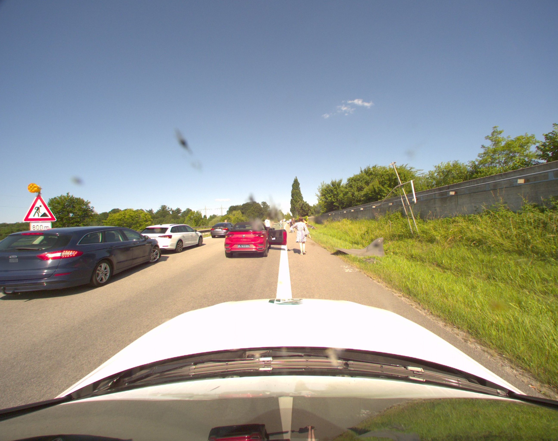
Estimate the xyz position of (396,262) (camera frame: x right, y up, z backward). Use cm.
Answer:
(377, -142, -692)

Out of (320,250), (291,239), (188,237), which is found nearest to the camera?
(320,250)

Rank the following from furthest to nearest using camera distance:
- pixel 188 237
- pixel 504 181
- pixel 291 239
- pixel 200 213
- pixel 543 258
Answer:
pixel 200 213 → pixel 291 239 → pixel 188 237 → pixel 504 181 → pixel 543 258

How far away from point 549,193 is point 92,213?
4684 centimetres

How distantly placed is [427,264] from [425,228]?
2.56 metres

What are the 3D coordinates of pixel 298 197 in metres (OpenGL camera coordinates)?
(5.05, 6.65, -65.68)

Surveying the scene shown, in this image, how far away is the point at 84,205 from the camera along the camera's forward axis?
3242cm

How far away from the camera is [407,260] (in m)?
7.28

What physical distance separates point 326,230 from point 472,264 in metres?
18.9

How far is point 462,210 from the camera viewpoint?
861 cm

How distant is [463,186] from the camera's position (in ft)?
27.0

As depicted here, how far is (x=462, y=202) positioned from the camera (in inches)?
338

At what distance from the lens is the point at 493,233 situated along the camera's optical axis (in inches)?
240

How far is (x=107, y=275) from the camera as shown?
5.33m

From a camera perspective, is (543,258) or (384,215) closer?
(543,258)

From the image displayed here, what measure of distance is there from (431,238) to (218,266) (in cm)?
829

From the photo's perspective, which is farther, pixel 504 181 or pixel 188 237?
pixel 188 237

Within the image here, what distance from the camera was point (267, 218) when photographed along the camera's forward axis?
2151cm

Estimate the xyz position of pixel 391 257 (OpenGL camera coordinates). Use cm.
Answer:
(418, -145, -806)

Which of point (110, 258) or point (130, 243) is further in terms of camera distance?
point (130, 243)

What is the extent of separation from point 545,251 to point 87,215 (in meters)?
46.1

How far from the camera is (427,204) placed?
1065 centimetres

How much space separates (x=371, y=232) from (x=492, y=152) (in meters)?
6.68
